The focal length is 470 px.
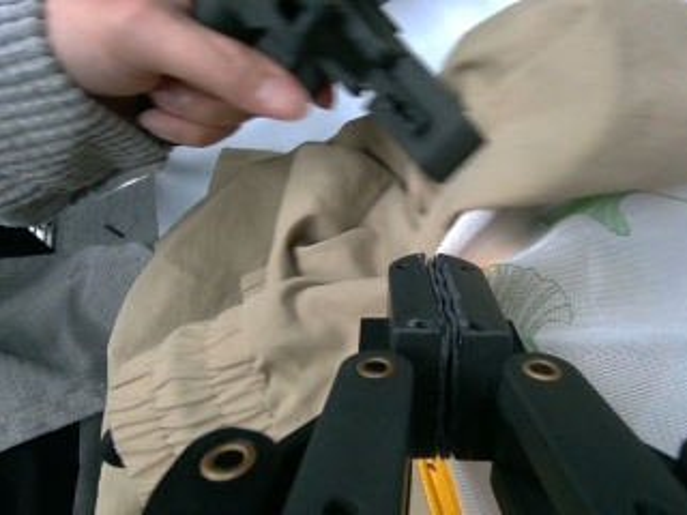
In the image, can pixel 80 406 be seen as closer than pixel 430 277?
No

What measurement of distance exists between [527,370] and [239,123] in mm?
182

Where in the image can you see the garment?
(284, 280)

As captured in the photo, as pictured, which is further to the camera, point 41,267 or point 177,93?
point 41,267

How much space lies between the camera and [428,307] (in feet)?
0.281

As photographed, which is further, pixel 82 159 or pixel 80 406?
pixel 80 406

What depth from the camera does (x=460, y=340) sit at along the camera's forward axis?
0.077 metres

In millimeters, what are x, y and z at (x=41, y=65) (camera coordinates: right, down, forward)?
(-118, -76, 194)

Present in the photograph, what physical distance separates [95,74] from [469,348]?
18.7 cm

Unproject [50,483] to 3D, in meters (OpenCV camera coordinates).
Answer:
(-0.209, 0.162, 0.352)

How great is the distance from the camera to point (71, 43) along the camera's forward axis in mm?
187

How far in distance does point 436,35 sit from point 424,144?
0.682ft

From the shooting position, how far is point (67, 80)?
19.8cm

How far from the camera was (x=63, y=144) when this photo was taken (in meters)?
0.217

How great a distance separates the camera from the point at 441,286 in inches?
3.84

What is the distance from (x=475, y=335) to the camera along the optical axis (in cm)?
7.6

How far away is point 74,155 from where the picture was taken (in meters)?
0.223

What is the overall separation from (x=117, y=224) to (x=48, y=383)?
1.042 meters
